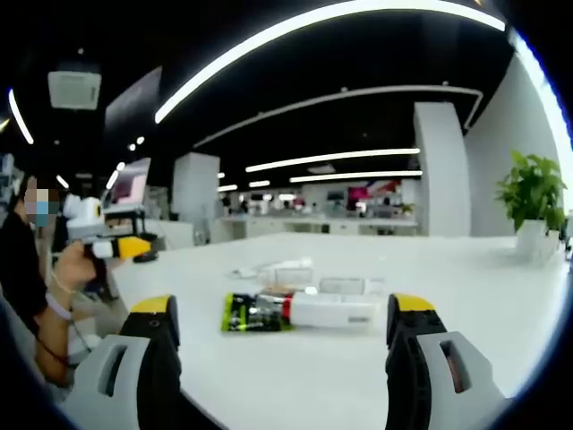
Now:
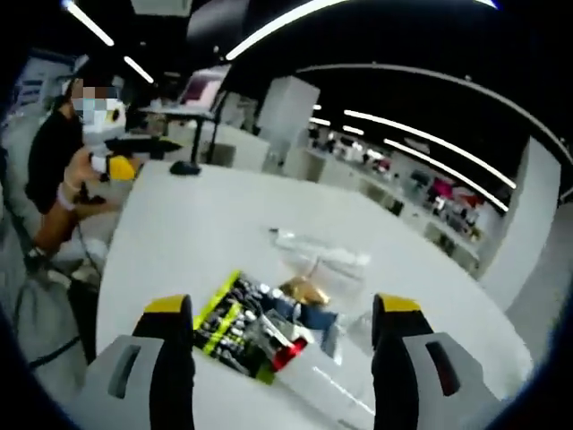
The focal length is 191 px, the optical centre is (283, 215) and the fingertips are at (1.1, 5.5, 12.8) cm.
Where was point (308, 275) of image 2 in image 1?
[274, 283]
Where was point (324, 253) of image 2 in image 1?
[277, 266]
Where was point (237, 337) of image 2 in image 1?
[255, 320]
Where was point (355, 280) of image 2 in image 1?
[306, 268]
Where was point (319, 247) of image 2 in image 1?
[272, 265]
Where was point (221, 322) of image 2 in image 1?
[240, 316]
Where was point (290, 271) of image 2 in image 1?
[261, 286]
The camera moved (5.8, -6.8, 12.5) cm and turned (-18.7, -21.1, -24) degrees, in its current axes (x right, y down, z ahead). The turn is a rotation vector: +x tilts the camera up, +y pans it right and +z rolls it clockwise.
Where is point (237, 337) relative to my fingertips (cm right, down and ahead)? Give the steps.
Same point in image 1: (255, 320)
Lens distortion: too large to triangulate
Depth by eye ≈ 15.4 cm
Right of the camera ≈ -4.5 cm
Down from the camera ≈ 11.9 cm
Offset = (right, down, depth) - fingertips = (-4.5, 11.9, 15.4) - (1.1, 5.5, 12.8) = (-5.6, 6.4, 2.6) cm
Between the fingers? no
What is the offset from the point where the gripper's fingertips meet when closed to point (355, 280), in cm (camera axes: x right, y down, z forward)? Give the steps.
Same point in image 1: (306, 268)
Lens distortion: too large to triangulate
Depth by eye ≈ 26.6 cm
Right of the camera ≈ 11.1 cm
Down from the camera ≈ 10.1 cm
Offset = (right, down, depth) - fingertips = (11.1, 10.1, 26.6) - (1.1, 5.5, 12.8) = (10.0, 4.6, 13.8) cm
Between the fingers? no
